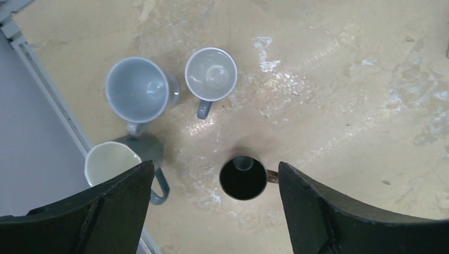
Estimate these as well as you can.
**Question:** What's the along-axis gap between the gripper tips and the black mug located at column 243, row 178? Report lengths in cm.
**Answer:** 10.3 centimetres

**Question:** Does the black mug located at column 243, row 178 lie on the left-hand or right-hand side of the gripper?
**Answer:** right

